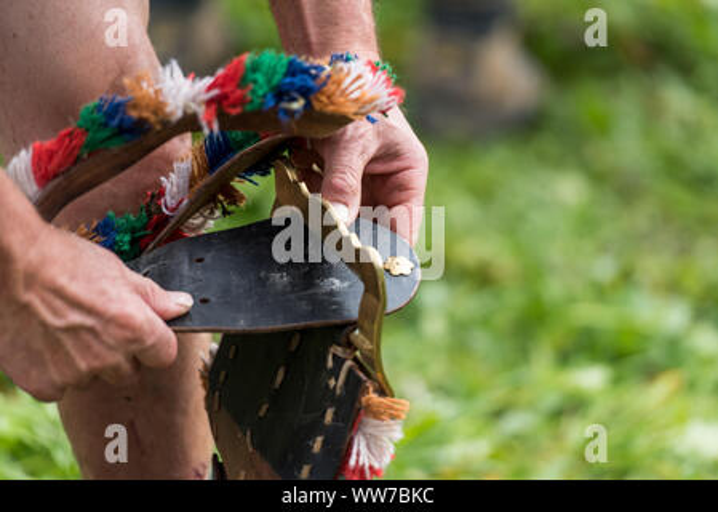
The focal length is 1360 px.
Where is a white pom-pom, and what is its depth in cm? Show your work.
Pixel: (183, 92)
Edge pixels: (162, 69), (203, 111)
Apparent size = sqrt((203 - 162)^2 + (111 - 69)^2) = 59 px
Actual size: about 4.3 cm
Depth = focal length * actual size / apparent size = 1360 * 4.3 / 59 = 99.1 cm
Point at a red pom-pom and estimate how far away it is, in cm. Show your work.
Pixel: (227, 92)
Edge pixels: (210, 125), (245, 53)
Apparent size = sqrt((245 - 210)^2 + (125 - 53)^2) = 80 px
Actual size: about 5.8 cm
Depth = focal length * actual size / apparent size = 1360 * 5.8 / 80 = 98.6 cm
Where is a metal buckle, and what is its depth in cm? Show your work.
Pixel: (355, 263)
Edge pixels: (287, 159), (392, 396)
Apparent size = sqrt((392 - 287)^2 + (396 - 159)^2) = 259 px
Actual size: about 19.1 cm
Depth = focal length * actual size / apparent size = 1360 * 19.1 / 259 = 100.3 cm
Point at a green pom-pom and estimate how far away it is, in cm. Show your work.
Pixel: (263, 76)
Edge pixels: (247, 111), (275, 52)
Apparent size = sqrt((275 - 247)^2 + (111 - 52)^2) = 65 px
Actual size: about 4.8 cm
Depth = focal length * actual size / apparent size = 1360 * 4.8 / 65 = 100.4 cm
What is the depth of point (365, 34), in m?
1.26
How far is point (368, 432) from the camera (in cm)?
101.8
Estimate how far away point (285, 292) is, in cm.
106.3
